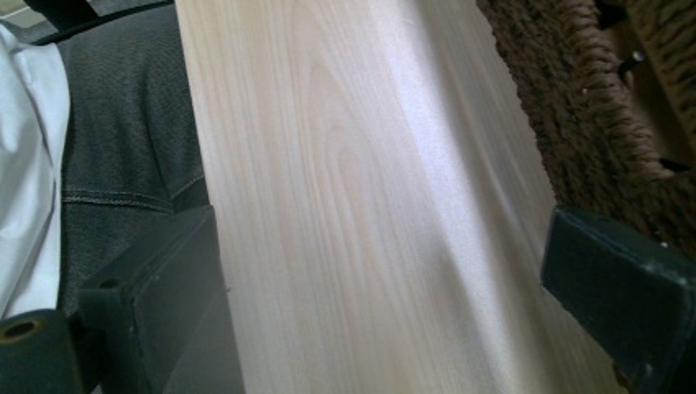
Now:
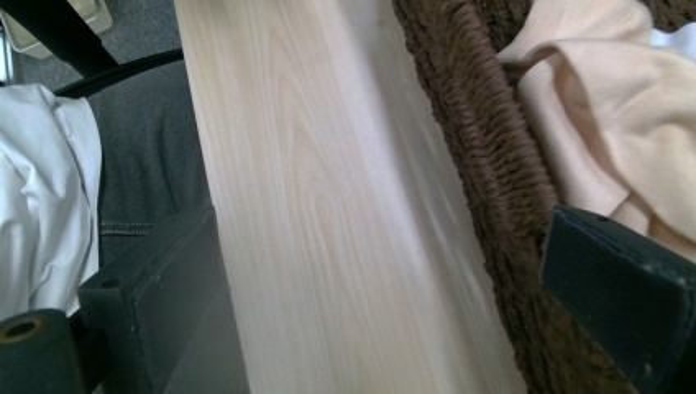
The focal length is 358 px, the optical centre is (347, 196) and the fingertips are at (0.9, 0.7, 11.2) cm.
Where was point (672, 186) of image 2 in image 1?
out of view
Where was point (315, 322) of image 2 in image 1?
[337, 314]
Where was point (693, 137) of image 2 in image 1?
out of view
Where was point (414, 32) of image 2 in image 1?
out of view
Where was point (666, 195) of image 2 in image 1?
out of view
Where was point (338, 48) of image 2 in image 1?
out of view
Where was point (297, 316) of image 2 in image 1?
[313, 305]
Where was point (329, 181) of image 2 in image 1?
[355, 130]
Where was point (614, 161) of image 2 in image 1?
out of view
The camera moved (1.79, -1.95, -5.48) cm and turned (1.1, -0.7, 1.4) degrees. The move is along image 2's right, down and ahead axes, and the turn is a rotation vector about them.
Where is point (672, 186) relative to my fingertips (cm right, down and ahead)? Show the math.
Match in image 1: out of view, so can't triangulate
Estimated depth ≈ 16.7 cm
Right of the camera = (x - centre x) × depth / focal length = (672 - 347) × 16.7 / 358 = 15.2 cm
Down from the camera = (y - centre y) × depth / focal length = (186 - 196) × 16.7 / 358 = -0.5 cm
From the fingertips = (right, down, depth) - fingertips = (15.2, -0.5, 16.7) - (0.9, 0.7, 11.2) = (14.3, -1.2, 5.5) cm
Between the fingers? no
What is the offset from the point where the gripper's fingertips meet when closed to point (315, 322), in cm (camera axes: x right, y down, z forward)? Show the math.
Match in image 1: (337, 314)
Lens distortion: small
With the camera's turn undone = (337, 314) rotated by (-1.1, 0.7, -1.4) degrees = (344, 322)
Parallax in x = 344 - 315 = 29 px
Pixels from centre = 344 - 347 = -3 px
Depth = (focal length × move right - pixels from centre × move ahead) / parallax = (358 × 1.79 - (-3) × (-5.48)) / 29 = (640.82 - 16.44) / 29 = 624.38 / 29 = 21.5 cm
Right of the camera = (x - centre x) × depth / focal length = (315 - 347) × 21.5 / 358 = -1.9 cm
Down from the camera = (y - centre y) × depth / focal length = (322 - 196) × 21.5 / 358 = 7.6 cm
From the fingertips = (right, down, depth) - fingertips = (-1.9, 7.6, 21.5) - (0.9, 0.7, 11.2) = (-2.8, 6.9, 10.3) cm
Between the fingers? no
